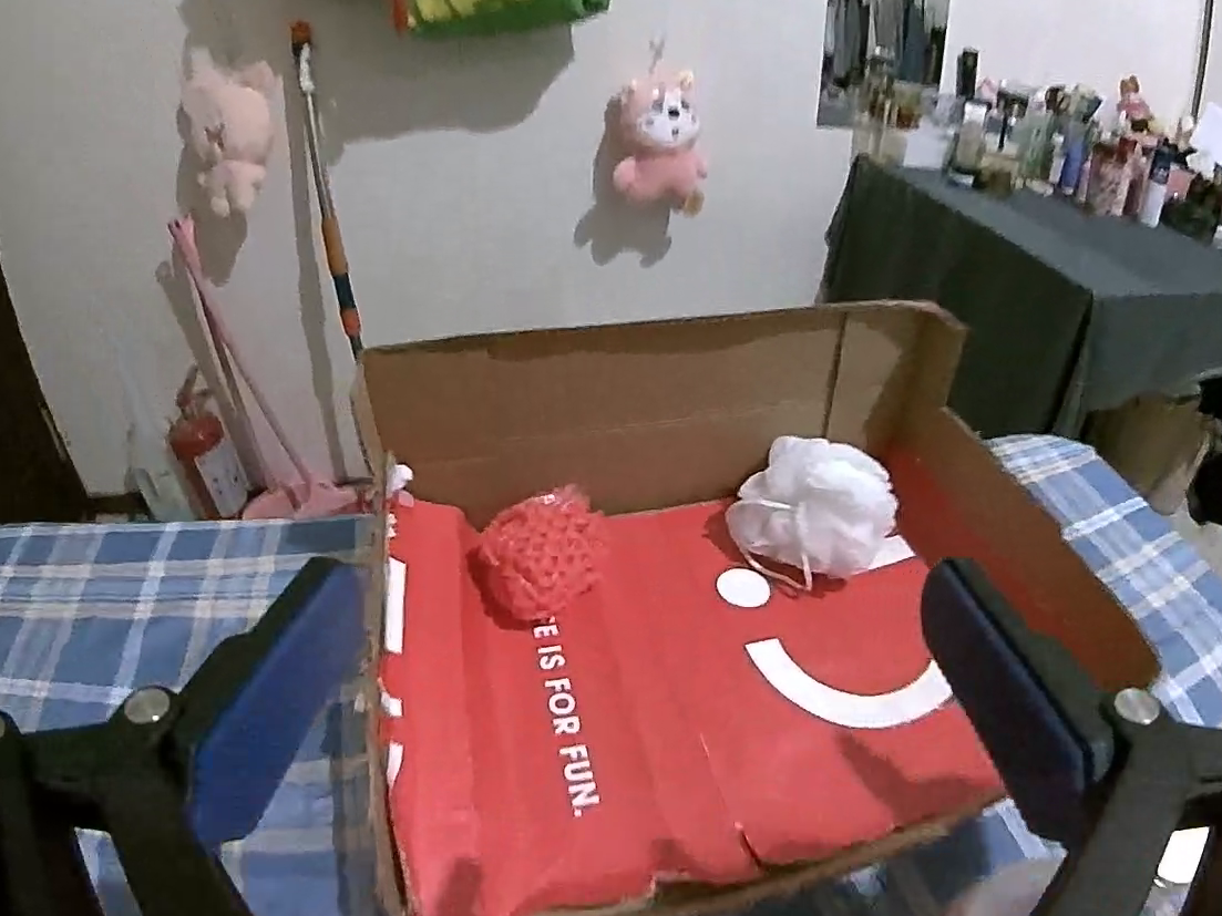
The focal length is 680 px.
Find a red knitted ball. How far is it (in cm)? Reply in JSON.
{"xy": [542, 551], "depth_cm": 35.3}
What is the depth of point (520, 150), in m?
1.169
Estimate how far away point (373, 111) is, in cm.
106.8
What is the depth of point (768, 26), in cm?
114.2
